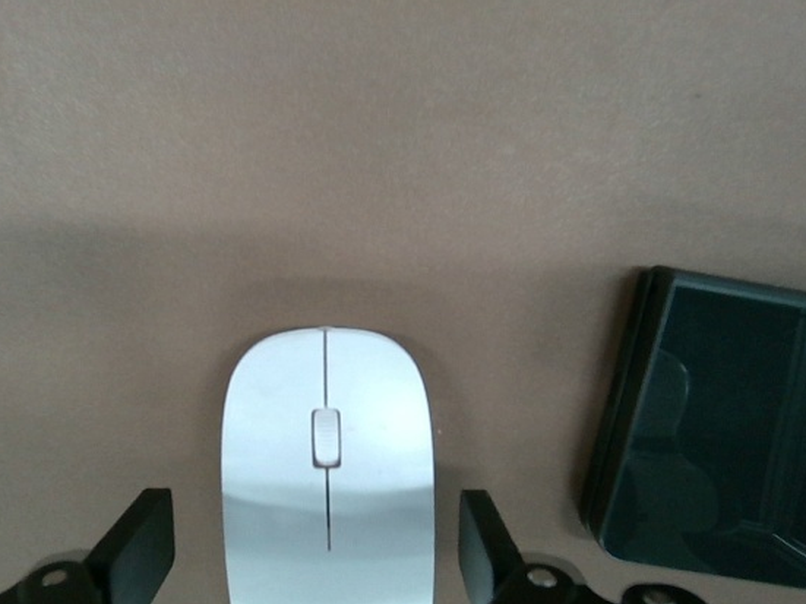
gripper lateral delta to the mouse at [328, 496] (mm)	4 to the right
the mouse at [328, 496] distance from viewpoint (mm)	147
tool-frame up/down offset to the mouse at [328, 496] (mm)	17 up
